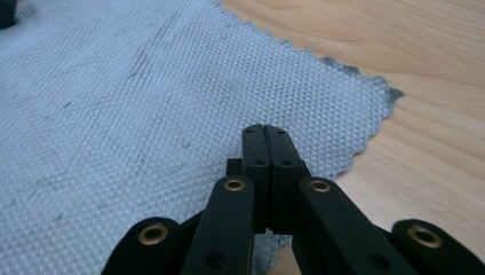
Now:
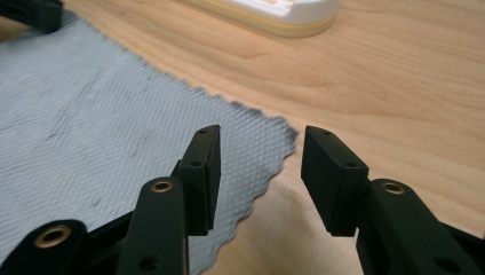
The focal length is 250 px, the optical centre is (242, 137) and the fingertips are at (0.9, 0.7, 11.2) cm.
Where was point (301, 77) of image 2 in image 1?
[334, 32]
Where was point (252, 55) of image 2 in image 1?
[282, 7]
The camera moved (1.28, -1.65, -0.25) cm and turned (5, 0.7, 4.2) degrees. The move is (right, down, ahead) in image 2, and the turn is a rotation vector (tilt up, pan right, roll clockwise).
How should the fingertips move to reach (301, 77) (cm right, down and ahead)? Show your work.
Same point in image 1: (334, 32)
Lens distortion: small
With the camera's turn undone = (334, 32) rotated by (-5, -0.7, -4.2) degrees = (321, 51)
Shift in y = 51 - 77 = -26 px
Pixels from centre = 51 - 137 = -86 px
Depth = (focal length × move down - pixels from centre × move ahead) / shift = (250 × (-1.65) - (-86) × (-0.25)) / (-26) = (-412.5 - 21.5) / (-26) = -434 / (-26) = 16.7 cm
Right of the camera = (x - centre x) × depth / focal length = (301 - 242) × 16.7 / 250 = 3.9 cm
Down from the camera = (y - centre y) × depth / focal length = (77 - 137) × 16.7 / 250 = -4.0 cm
From the fingertips = (right, down, depth) - fingertips = (3.9, -4.0, 16.7) - (0.9, 0.7, 11.2) = (3.0, -4.7, 5.5) cm
Would closing now pinch that exact spot? no
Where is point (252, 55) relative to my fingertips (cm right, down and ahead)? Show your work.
Same point in image 1: (282, 7)
Lens distortion: small
With the camera's turn undone = (282, 7) rotated by (-5, -0.7, -4.2) degrees = (269, 31)
Shift in y = 31 - 55 = -24 px
Pixels from centre = 31 - 137 = -106 px
Depth = (focal length × move down - pixels from centre × move ahead) / shift = (250 × (-1.65) - (-106) × (-0.25)) / (-24) = (-412.5 - 26.5) / (-24) = -439 / (-24) = 18.3 cm
Right of the camera = (x - centre x) × depth / focal length = (252 - 242) × 18.3 / 250 = 0.7 cm
Down from the camera = (y - centre y) × depth / focal length = (55 - 137) × 18.3 / 250 = -6.0 cm
From the fingertips = (right, down, depth) - fingertips = (0.7, -6.0, 18.3) - (0.9, 0.7, 11.2) = (-0.2, -6.7, 7.1) cm
Would closing now pinch that exact spot? no
